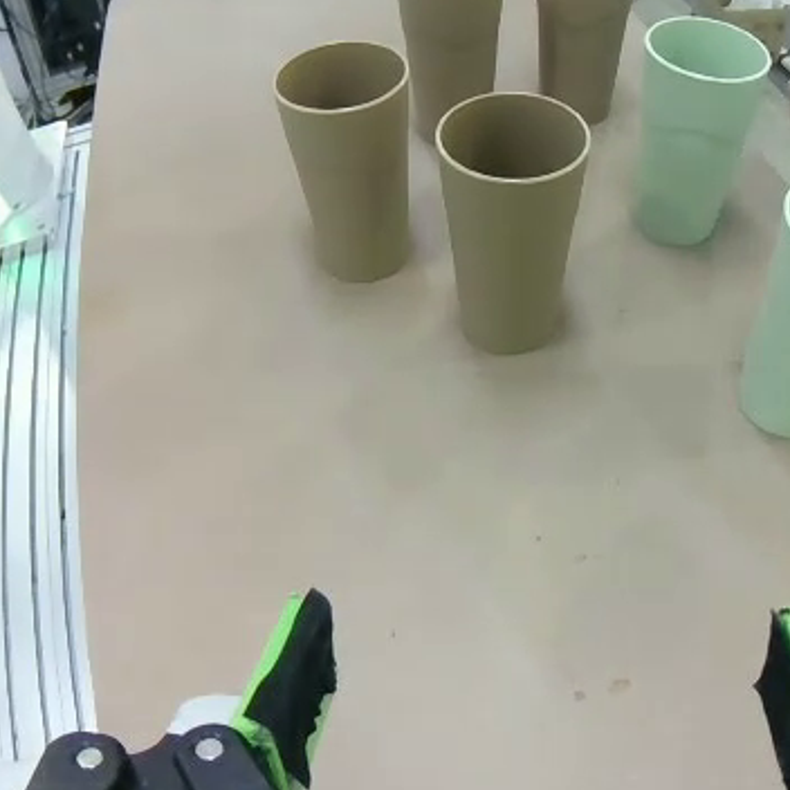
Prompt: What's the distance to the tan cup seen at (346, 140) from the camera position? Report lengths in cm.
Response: 47.2

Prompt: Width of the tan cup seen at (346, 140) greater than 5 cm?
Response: Yep

